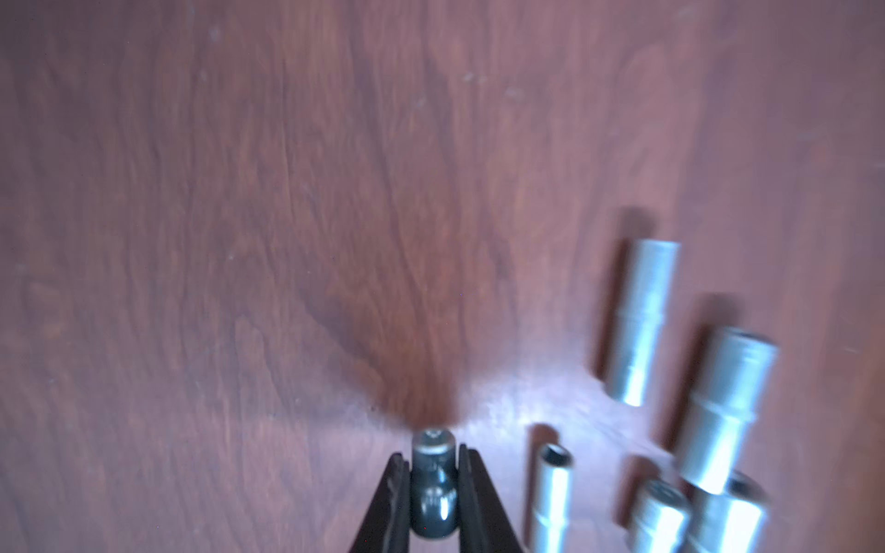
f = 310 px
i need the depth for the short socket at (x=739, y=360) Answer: Approximately 95 mm
